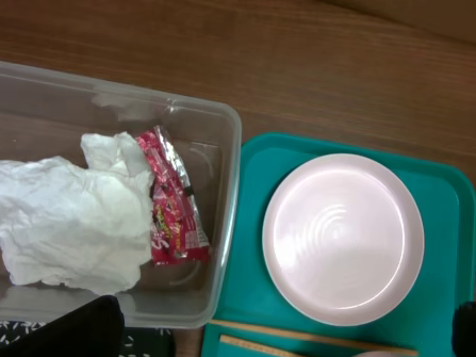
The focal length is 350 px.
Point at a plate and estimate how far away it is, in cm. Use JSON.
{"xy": [342, 225], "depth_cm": 39.9}
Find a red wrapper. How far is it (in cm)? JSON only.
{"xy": [178, 236], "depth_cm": 35.2}
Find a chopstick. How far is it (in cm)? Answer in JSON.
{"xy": [301, 336], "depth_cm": 37.3}
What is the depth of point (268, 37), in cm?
42.0
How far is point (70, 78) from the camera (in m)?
0.27
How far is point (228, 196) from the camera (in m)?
0.29
